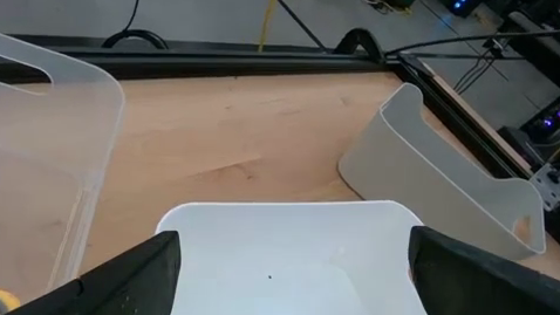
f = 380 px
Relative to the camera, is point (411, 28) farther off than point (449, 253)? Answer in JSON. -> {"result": true}
